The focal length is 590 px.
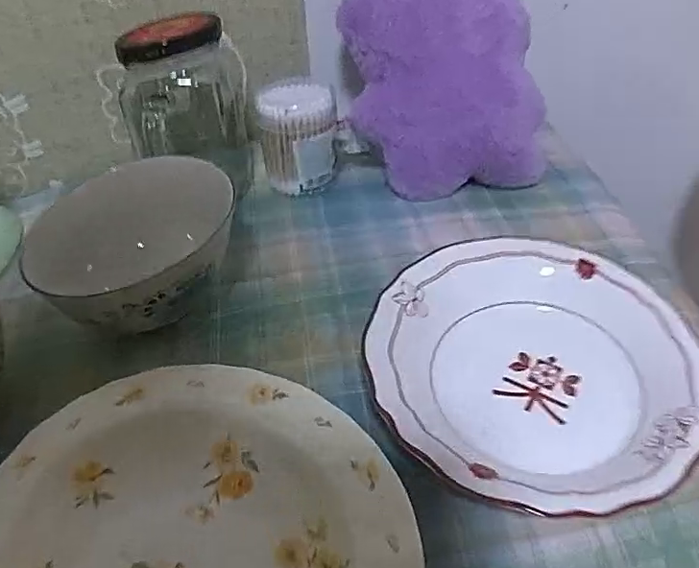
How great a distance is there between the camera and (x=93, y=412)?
26.0 cm

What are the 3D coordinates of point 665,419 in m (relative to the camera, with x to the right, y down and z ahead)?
(0.155, 0.059, 0.255)

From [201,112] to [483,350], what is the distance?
236 mm

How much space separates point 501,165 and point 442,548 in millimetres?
281

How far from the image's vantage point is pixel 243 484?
251 millimetres

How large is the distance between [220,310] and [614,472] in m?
0.239

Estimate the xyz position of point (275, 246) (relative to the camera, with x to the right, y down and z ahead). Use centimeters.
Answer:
(-5.0, -2.6, 39.8)

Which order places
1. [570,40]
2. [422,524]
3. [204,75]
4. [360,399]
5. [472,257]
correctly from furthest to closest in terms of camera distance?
[570,40] → [204,75] → [472,257] → [360,399] → [422,524]

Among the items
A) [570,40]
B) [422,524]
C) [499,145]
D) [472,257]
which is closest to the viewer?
[422,524]

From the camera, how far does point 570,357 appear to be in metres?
0.305

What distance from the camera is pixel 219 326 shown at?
0.343 meters

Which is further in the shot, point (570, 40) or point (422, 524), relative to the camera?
point (570, 40)

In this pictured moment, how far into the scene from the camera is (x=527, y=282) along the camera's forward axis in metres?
0.333

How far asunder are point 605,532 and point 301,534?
0.138 metres

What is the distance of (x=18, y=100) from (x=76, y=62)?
0.205 feet

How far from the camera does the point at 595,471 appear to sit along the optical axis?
24.7 cm

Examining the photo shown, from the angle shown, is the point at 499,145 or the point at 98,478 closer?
the point at 98,478

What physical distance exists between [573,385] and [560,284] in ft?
0.214

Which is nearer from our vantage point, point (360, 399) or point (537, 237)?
point (360, 399)

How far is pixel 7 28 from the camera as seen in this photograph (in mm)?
405

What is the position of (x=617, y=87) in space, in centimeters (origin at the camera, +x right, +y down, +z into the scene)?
(26.4, -21.5, 53.9)

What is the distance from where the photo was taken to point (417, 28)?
1.266 feet

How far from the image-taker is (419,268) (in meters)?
0.323
